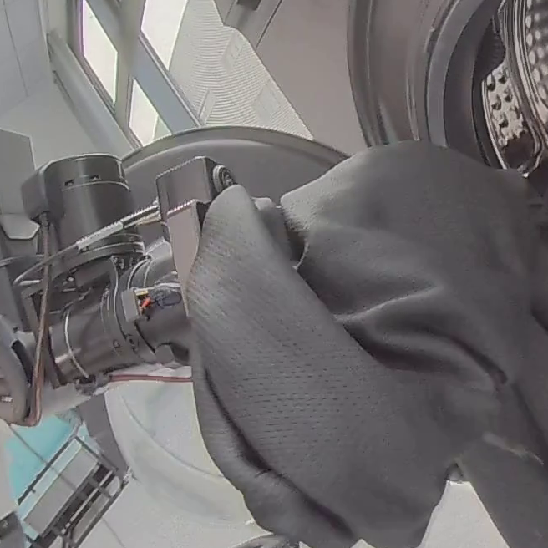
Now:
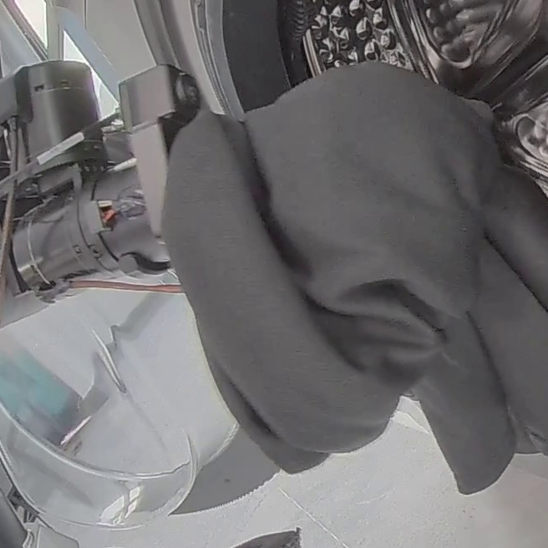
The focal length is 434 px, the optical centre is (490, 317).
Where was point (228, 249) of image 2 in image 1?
moved
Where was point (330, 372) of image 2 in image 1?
moved
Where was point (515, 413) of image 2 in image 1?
moved
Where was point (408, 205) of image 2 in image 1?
moved
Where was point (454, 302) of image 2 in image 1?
moved
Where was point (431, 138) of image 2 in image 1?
moved
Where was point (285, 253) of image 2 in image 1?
moved
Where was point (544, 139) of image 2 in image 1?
out of view
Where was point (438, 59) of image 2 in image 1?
out of view
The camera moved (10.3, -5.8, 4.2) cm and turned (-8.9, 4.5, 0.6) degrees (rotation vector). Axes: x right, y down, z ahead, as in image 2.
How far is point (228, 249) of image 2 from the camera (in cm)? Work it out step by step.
In image 1: it moved, so can't triangulate
Depth by eye ≈ 13.5 cm
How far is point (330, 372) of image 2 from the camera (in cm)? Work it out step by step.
In image 1: it moved, so can't triangulate
Depth by eye ≈ 14.3 cm
